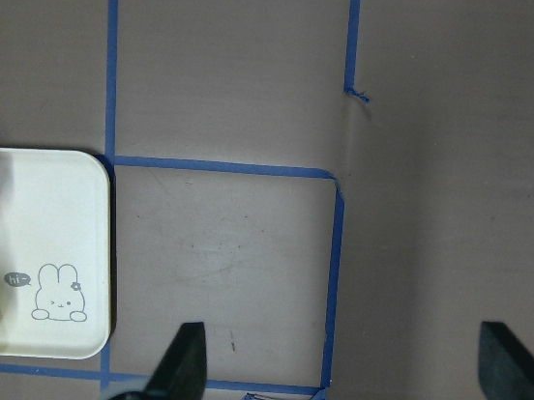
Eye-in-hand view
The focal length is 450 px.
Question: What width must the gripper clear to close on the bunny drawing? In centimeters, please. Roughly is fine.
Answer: 5 centimeters

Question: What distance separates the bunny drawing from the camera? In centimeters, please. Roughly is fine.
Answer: 48 centimeters

